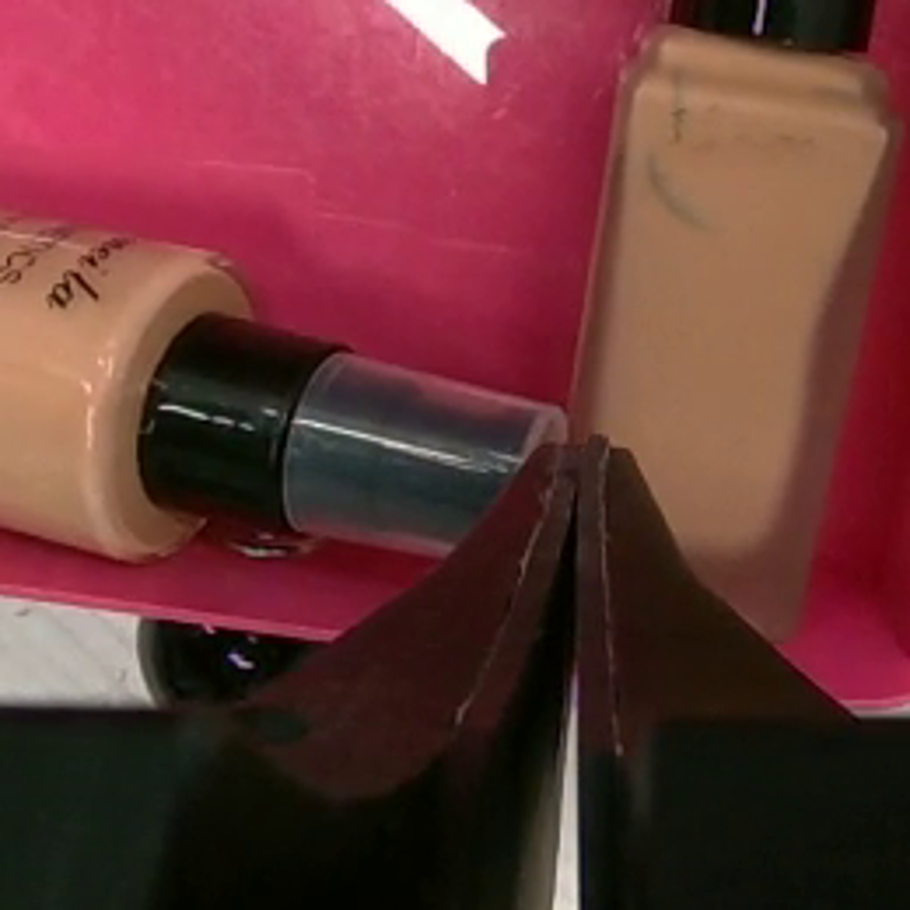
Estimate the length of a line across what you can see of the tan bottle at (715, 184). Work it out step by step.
Physical size ≈ 3.1 cm
Edges: (609, 166), (885, 215)
Size in pixels = √((885 - 609)² + (215 - 166)²) = 280 px
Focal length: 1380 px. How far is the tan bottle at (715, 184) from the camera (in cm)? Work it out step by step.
Depth = focal length · physical size / size in pixels = 1380 · 3.1 / 280 = 15.3 cm
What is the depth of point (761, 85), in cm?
14.9
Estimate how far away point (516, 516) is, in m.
0.12
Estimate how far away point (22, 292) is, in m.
0.15
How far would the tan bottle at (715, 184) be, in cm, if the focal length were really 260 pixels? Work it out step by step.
Depth = focal length · physical size / size in pixels = 260 · 3.1 / 280 = 2.9 cm
